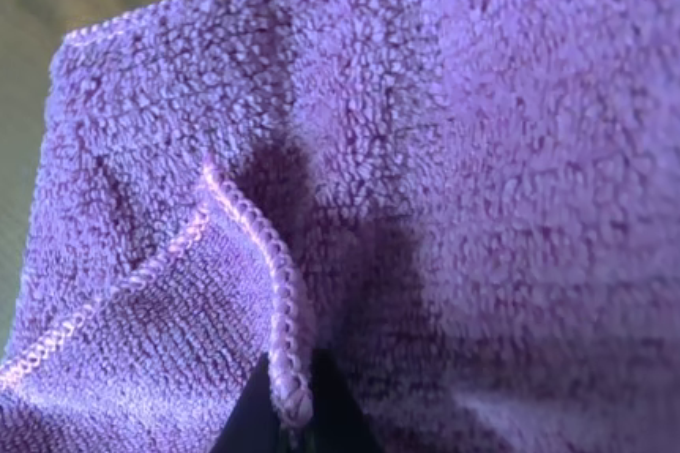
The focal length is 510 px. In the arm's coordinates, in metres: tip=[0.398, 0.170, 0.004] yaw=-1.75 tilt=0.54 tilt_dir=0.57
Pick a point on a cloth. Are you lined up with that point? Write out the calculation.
Cloth: at (480, 95)
Where the gripper would land: (312, 365)
Gap right in the picture ~ 0.032 m
Gap up in the picture ~ 0.055 m
Picture right, in the arm's axes = (cos(yaw), sin(yaw)) = (cos(-1.75), sin(-1.75)) = (-0.178, -0.984)
Picture up, in the arm's axes = (-sin(yaw), cos(yaw)) = (0.984, -0.178)
Move = gap right * picture right + gap up * picture up = 0.032 * (-0.178, -0.984) + 0.055 * (0.984, -0.178) = (0.048, -0.041) m
Goal = tip + move = (0.398, 0.170) + (0.048, -0.041) = (0.446, 0.129) m
Length of the move = sqrt(0.048**2 + (-0.041)**2) = 0.063 m
Lined up (within 0.02 m)? 0.063 >= 0.02, so no
